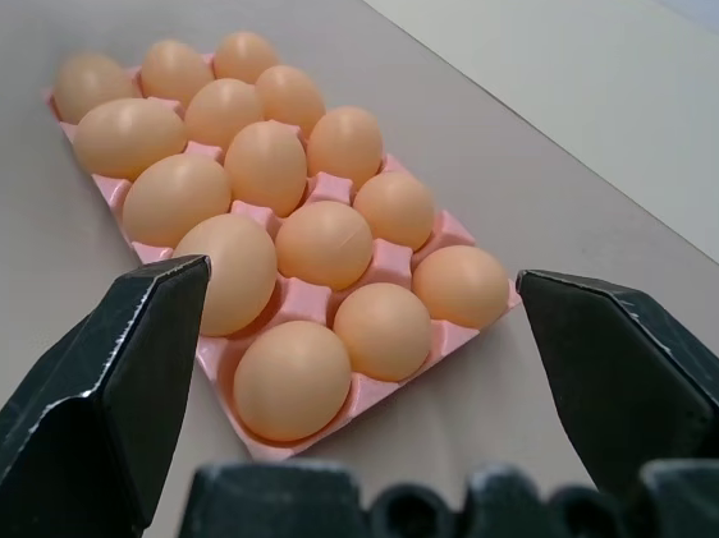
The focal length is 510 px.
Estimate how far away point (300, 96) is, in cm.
28.2
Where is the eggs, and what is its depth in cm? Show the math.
Position in the image: (266, 165)
Endpoints: (227, 151), (306, 177)
Size in pixels = sqrt((306 - 227)**2 + (177 - 151)**2) = 83 px
True size ~ 3.9 cm
Distance = focal length * true size / size in pixels = 510 * 3.9 / 83 = 24.0 cm
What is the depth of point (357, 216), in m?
0.219
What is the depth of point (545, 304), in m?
0.092
